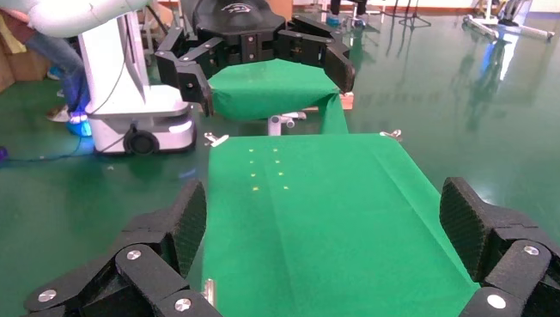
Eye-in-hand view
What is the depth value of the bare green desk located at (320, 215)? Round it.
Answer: about 84 cm
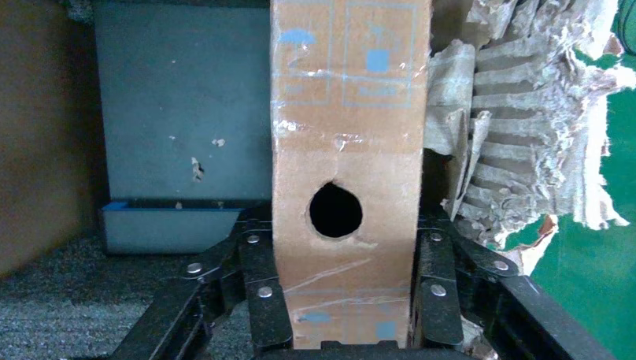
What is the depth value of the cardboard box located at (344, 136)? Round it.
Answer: about 11 cm
